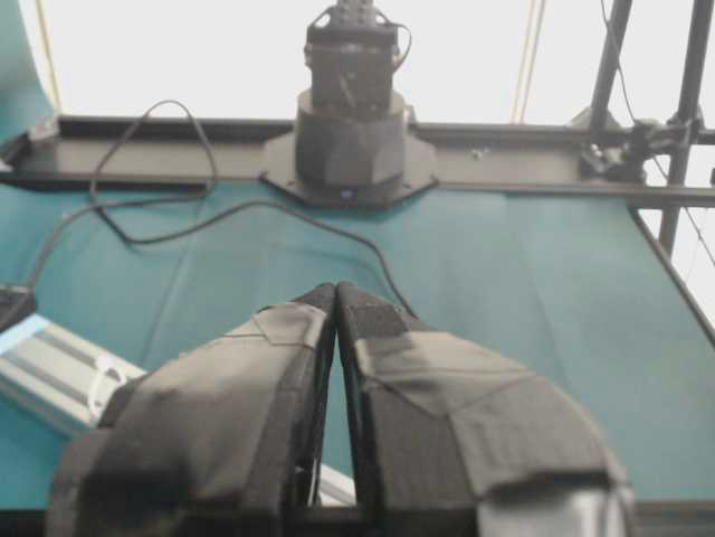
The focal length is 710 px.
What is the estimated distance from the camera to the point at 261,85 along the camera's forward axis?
1434mm

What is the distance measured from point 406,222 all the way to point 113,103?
95.5cm

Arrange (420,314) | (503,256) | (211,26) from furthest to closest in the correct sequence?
(211,26) → (503,256) → (420,314)

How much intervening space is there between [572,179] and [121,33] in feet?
3.184

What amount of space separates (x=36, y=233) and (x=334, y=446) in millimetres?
406

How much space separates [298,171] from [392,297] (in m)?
0.224

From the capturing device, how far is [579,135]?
2.990ft

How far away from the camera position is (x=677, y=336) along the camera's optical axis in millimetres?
601

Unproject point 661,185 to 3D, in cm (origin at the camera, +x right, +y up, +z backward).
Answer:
(36.4, 9.0, -81.3)

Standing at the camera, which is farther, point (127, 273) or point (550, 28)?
point (550, 28)

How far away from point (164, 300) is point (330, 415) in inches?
7.81

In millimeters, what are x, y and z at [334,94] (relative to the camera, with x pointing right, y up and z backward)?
(-10, 175, -737)

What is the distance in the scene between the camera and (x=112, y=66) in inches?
56.31

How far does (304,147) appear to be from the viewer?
0.769 meters

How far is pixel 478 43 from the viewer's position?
1.413 metres

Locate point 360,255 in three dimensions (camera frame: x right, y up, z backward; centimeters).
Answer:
(1.5, 0.8, -69.0)

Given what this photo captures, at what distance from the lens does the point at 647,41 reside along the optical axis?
1.031 metres

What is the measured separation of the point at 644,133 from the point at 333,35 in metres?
0.393

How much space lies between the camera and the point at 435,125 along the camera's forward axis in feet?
3.025

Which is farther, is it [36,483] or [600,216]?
[600,216]

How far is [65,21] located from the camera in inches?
54.44

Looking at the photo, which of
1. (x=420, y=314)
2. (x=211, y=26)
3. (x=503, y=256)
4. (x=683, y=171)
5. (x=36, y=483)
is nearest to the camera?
(x=36, y=483)

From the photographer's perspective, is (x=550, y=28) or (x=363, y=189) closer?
(x=363, y=189)
